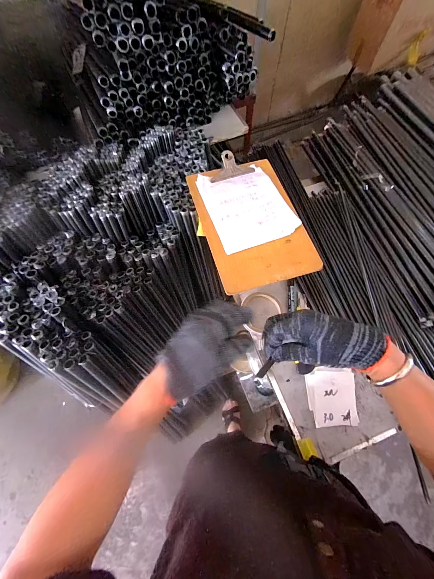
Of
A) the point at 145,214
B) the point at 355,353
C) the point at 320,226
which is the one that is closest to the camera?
the point at 355,353

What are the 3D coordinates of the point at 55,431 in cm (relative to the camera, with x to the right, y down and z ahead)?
(-82.3, 72.4, 122.2)

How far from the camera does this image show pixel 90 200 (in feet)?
2.016

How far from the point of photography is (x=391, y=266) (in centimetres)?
52.9

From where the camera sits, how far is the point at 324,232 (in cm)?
57.9

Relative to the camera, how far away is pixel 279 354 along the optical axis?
0.321 meters

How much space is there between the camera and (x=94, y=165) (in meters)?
0.629

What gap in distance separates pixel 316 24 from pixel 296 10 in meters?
0.148

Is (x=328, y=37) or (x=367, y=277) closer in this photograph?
(x=367, y=277)

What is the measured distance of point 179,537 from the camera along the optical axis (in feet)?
0.968

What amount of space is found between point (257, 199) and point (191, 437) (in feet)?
3.662

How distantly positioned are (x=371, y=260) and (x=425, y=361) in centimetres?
22.5

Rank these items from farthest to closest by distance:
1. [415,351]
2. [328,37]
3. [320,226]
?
[328,37] → [320,226] → [415,351]

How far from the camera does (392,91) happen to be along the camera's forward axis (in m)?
0.741

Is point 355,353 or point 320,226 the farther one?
point 320,226

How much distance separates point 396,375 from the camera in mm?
281

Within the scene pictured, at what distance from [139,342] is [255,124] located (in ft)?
6.438

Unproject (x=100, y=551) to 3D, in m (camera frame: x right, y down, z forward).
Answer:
(-0.486, 1.095, 1.002)

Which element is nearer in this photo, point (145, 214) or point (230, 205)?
point (230, 205)

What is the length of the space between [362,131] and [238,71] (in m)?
0.392

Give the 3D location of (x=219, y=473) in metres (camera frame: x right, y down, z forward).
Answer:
(0.004, 0.272, 0.356)

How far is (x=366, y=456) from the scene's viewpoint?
1.097 m

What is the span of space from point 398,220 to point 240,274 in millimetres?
420
